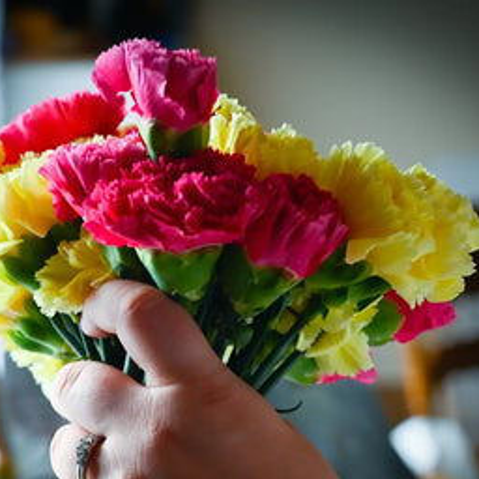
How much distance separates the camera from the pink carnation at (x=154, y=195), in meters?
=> 0.399
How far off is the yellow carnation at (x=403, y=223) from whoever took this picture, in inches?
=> 16.5
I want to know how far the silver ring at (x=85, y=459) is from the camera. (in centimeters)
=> 42.9
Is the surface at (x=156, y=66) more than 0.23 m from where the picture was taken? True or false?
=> true
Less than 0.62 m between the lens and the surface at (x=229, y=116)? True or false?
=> true
